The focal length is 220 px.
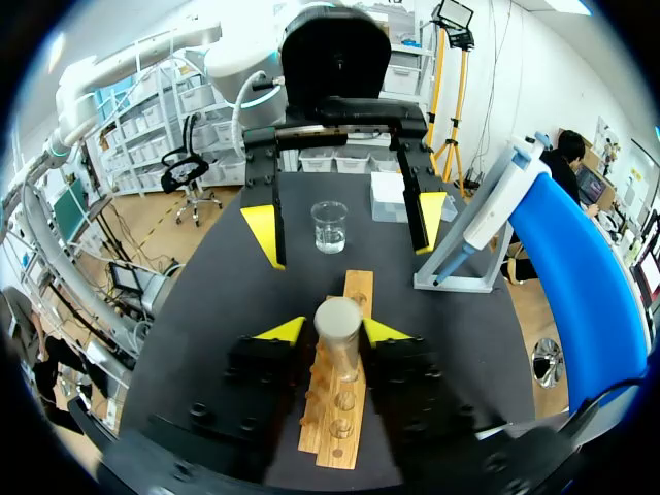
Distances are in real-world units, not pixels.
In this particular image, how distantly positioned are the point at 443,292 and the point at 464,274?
0.072m

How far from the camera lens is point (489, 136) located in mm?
1772

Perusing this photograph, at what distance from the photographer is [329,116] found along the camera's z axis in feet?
0.420

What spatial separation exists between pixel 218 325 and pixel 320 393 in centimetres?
22.5

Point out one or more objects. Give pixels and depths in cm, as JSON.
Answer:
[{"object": "pipette", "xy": [495, 211], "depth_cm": 17.2}]

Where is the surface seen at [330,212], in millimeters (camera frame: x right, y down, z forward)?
(-7, -52, 403)

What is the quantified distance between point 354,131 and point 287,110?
0.054 m

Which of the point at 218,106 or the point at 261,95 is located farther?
the point at 218,106

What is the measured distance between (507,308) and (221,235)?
2.105 ft

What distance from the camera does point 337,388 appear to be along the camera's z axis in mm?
177

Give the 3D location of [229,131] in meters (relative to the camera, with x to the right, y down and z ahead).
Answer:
(-0.957, -1.000, 1.645)

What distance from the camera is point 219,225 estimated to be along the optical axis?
0.499 metres

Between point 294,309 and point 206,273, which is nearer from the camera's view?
point 294,309

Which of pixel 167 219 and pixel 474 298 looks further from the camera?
pixel 167 219

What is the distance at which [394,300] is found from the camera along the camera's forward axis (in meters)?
0.345

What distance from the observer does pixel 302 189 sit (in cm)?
61.4

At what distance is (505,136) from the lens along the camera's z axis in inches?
67.22

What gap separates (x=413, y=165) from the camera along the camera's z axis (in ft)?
0.436
